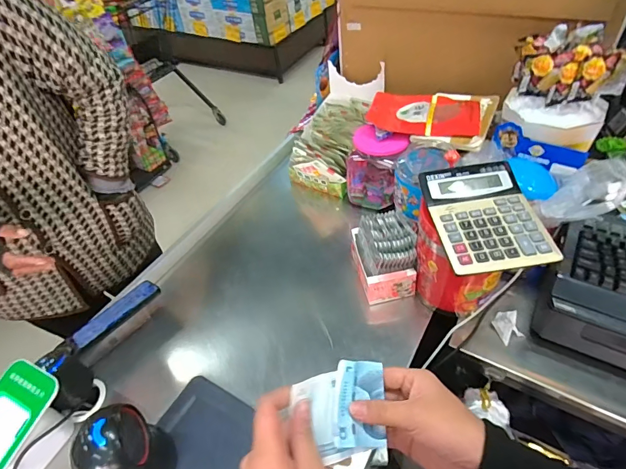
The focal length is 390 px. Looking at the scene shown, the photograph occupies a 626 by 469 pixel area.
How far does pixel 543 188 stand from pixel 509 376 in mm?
335

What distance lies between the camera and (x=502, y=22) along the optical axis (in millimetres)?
794

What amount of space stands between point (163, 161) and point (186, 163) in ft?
0.65

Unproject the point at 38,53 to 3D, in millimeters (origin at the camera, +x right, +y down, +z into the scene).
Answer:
(-476, -315, 682)

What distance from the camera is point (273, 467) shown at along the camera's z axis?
0.28 m

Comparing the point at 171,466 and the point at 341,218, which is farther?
the point at 341,218

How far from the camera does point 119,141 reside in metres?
0.84

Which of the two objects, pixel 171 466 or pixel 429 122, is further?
pixel 429 122

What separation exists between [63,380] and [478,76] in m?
1.03

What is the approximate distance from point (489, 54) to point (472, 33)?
0.06 meters

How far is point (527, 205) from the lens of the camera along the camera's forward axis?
0.57 m

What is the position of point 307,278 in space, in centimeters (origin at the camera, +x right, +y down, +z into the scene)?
(-1.0, 8.7, 76.8)

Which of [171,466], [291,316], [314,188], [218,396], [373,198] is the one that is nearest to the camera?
[171,466]

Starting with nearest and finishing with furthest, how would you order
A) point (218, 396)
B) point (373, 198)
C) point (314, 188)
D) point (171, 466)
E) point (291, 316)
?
point (171, 466) < point (218, 396) < point (291, 316) < point (373, 198) < point (314, 188)

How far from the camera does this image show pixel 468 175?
614mm

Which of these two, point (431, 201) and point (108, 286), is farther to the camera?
point (108, 286)

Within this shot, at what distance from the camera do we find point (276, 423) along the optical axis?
305mm

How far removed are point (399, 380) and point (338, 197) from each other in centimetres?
64.3

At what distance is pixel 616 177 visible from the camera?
59.8 cm

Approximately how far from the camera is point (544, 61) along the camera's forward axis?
2.099ft

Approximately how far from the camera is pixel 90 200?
32.96 inches

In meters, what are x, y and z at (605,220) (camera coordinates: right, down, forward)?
(0.477, -0.022, 0.626)

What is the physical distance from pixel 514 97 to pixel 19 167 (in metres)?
0.93
